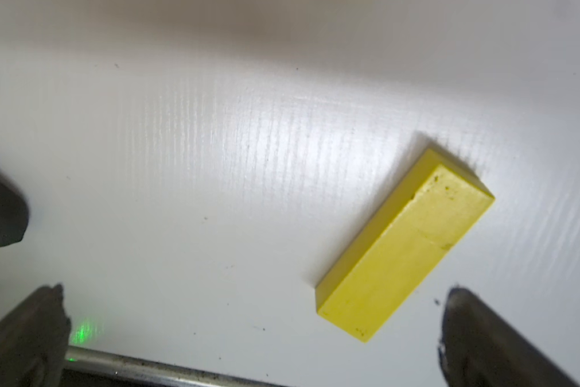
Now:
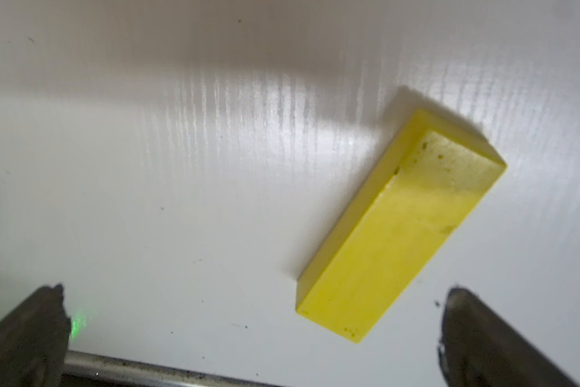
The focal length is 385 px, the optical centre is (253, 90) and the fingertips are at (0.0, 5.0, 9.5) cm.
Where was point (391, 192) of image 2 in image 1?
[406, 214]
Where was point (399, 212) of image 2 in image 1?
[411, 230]
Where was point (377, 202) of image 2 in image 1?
[395, 222]
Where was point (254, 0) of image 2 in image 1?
[310, 54]
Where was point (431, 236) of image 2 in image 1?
[434, 251]
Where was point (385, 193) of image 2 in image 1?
[402, 214]
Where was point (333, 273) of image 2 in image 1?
[351, 280]
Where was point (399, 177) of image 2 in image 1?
[414, 202]
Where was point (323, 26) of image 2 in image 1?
[362, 79]
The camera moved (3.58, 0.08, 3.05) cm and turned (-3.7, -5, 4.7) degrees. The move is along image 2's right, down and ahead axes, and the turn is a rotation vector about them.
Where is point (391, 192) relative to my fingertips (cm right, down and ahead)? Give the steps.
Match in image 1: (406, 214)
Lens distortion: small
Without the rotation = (406, 214) rotated by (3.7, 5, -4.7) degrees = (452, 177)
Parallax in x = 452 - 391 = 61 px
Pixels from centre = 452 - 253 = 199 px
Depth = (focal length * move right - pixels from centre * move ahead) / parallax = (385 * 3.58 - 199 * 3.05) / 61 = (1378.3 - 606.95) / 61 = 771.35 / 61 = 12.6 cm
Right of the camera ~ 4.6 cm
Down from the camera ~ 3.2 cm
From the fingertips = (right, down, depth) - fingertips = (4.6, 3.2, 12.6) - (0.0, 5.0, 9.5) = (4.6, -1.8, 3.1) cm
Would closing now pinch that exact spot? no
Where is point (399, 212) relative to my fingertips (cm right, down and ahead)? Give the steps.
Match in image 1: (411, 230)
Lens distortion: small
Without the rotation = (411, 230) rotated by (3.7, 5, -4.7) degrees = (458, 193)
Parallax in x = 458 - 399 = 59 px
Pixels from centre = 458 - 253 = 205 px
Depth = (focal length * move right - pixels from centre * move ahead) / parallax = (385 * 3.58 - 205 * 3.05) / 59 = (1378.3 - 625.25) / 59 = 753.05 / 59 = 12.8 cm
Right of the camera ~ 4.9 cm
Down from the camera ~ 3.8 cm
From the fingertips = (right, down, depth) - fingertips = (4.9, 3.8, 12.8) - (0.0, 5.0, 9.5) = (4.9, -1.2, 3.3) cm
Would closing now pinch that exact spot? no
